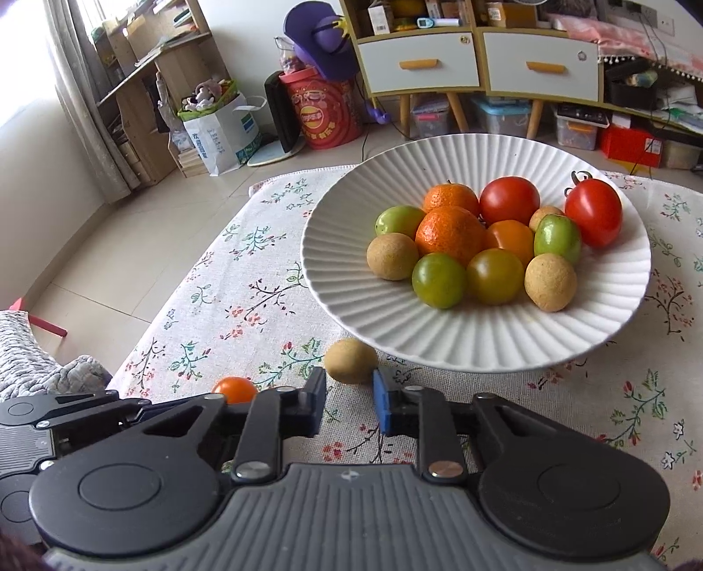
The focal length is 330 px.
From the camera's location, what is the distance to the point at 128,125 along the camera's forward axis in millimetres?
1399

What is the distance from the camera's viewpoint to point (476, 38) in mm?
656

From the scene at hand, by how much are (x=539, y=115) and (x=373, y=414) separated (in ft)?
3.543

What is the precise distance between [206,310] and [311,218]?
0.116 meters

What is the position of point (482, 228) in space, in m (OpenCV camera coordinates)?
(0.073, -0.038, 0.165)

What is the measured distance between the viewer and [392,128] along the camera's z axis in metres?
1.154

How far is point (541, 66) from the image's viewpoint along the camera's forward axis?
2.082ft

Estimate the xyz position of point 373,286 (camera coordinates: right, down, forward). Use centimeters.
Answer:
(1.3, -0.6, 17.2)

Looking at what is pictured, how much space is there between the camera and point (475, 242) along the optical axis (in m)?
0.160

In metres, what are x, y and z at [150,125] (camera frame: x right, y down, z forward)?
(-1.202, -1.050, 1.515)

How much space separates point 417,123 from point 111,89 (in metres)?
1.952

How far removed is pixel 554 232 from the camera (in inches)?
5.35

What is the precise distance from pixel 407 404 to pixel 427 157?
0.673ft

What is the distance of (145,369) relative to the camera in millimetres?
222

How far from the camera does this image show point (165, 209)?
4.374ft

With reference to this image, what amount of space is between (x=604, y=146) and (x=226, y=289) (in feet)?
3.827

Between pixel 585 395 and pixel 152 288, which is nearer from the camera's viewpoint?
pixel 585 395

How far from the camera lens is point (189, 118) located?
114.3 cm

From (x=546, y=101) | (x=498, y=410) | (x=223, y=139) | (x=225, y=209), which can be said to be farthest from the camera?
(x=223, y=139)

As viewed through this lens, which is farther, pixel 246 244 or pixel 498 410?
pixel 246 244

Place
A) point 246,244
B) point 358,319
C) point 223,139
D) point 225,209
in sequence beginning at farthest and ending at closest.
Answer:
point 223,139, point 225,209, point 246,244, point 358,319

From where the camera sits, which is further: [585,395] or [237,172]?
[237,172]

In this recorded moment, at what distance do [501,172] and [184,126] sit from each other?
4.752ft
